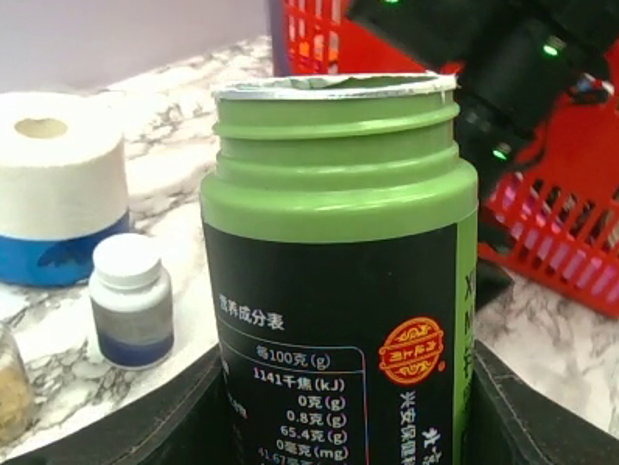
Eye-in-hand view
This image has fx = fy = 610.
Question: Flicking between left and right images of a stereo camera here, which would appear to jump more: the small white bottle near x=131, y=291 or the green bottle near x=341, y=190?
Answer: the green bottle

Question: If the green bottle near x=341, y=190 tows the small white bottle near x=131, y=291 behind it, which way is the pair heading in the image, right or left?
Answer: right

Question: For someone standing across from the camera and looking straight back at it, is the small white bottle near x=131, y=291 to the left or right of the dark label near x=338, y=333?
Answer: right

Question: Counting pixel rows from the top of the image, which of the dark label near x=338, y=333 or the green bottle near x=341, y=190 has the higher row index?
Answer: the dark label

